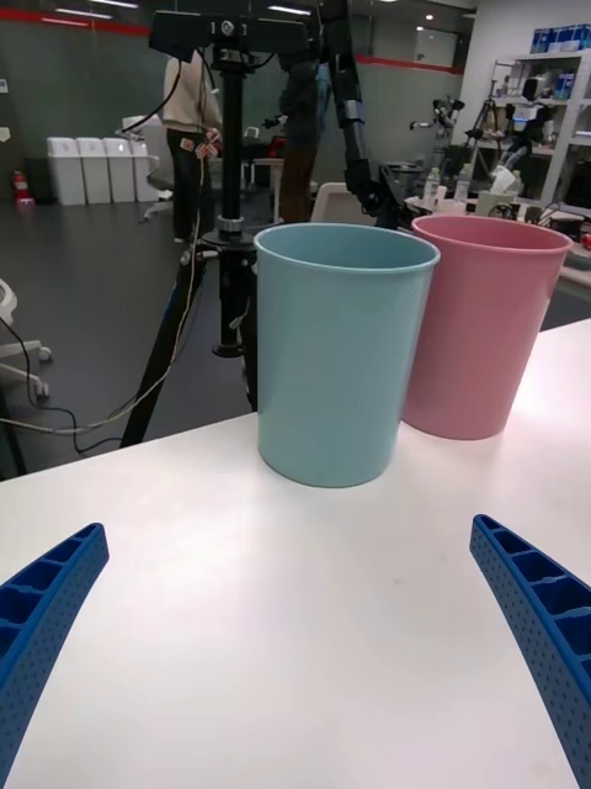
Quick check: width of the light blue bin at column 339, row 329? Report lengths in centimetres. Round it. Write numbers in words.

Fourteen centimetres

The light blue bin at column 339, row 329 — real length? Report lengths in centimetres. Round it. Write numbers in words.

Twenty-six centimetres

